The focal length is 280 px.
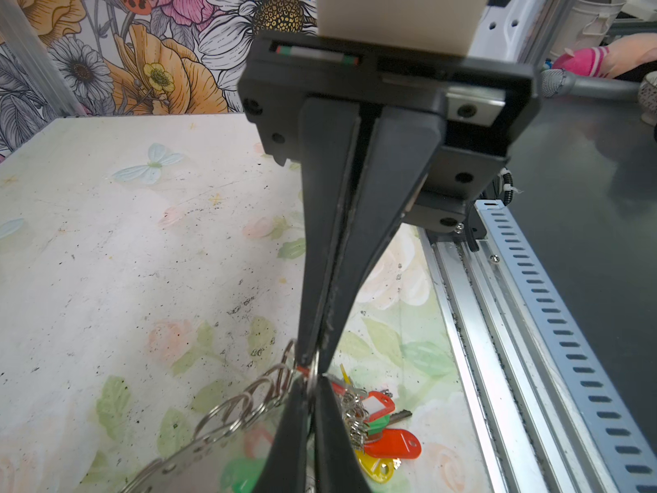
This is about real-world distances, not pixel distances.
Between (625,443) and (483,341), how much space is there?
0.110 m

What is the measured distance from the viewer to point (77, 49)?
21.15 inches

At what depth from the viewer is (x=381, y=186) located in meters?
0.084

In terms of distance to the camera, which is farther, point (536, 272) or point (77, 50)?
point (77, 50)

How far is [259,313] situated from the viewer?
0.296m

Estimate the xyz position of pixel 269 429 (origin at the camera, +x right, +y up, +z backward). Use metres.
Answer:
(-0.035, -0.098, -0.160)

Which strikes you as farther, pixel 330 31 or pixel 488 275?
pixel 488 275

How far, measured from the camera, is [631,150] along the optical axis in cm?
47.5

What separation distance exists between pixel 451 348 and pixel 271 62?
0.277 metres

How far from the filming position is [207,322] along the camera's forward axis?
0.289 meters

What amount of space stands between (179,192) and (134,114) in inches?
15.79

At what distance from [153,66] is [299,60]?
0.676m

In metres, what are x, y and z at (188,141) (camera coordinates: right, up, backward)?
(-0.264, 0.185, -0.498)

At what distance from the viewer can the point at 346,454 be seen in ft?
0.213

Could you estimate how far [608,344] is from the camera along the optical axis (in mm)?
286

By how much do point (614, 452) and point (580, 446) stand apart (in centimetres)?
2.3

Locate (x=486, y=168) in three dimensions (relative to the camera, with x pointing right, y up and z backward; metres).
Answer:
(0.059, 0.028, -0.107)

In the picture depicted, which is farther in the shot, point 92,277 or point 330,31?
point 92,277

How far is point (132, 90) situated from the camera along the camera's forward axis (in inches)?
23.65

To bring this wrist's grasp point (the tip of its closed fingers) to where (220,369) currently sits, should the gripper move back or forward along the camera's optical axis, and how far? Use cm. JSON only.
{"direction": "forward", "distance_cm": 16.6}

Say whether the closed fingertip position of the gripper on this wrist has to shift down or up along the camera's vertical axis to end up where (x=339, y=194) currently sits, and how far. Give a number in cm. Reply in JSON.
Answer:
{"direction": "up", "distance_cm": 6.3}

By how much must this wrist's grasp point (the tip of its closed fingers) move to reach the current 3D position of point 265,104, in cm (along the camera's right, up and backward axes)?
(-1.7, 9.7, -0.4)

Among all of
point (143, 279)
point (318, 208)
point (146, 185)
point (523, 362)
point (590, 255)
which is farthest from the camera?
point (146, 185)

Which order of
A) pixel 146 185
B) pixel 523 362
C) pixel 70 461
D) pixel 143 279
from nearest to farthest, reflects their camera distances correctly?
1. pixel 70 461
2. pixel 523 362
3. pixel 143 279
4. pixel 146 185

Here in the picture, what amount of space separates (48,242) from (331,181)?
46.5cm

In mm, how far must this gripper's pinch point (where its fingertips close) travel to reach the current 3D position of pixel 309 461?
26

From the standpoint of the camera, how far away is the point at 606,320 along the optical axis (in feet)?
0.985
